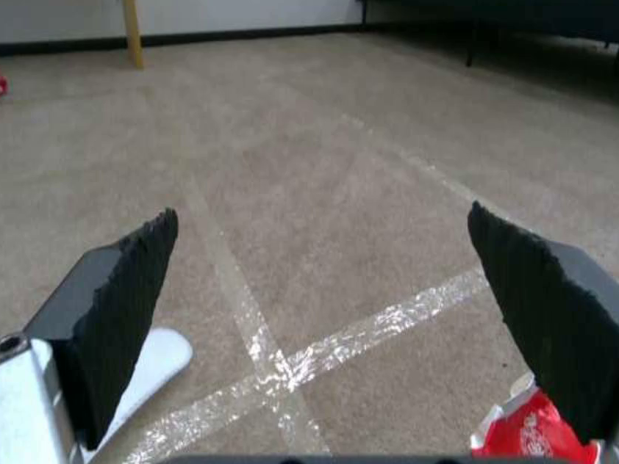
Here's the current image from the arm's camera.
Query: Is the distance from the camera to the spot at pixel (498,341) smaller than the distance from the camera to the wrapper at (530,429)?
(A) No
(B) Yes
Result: (A)
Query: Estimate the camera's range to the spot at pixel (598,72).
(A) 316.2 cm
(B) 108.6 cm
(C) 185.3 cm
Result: (C)
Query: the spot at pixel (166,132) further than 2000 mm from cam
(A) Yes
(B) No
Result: (B)
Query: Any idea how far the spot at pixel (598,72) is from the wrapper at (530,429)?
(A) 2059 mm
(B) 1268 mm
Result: (A)
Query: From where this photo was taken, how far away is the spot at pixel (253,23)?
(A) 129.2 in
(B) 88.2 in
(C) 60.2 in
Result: (B)
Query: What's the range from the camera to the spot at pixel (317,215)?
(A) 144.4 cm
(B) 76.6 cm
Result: (B)
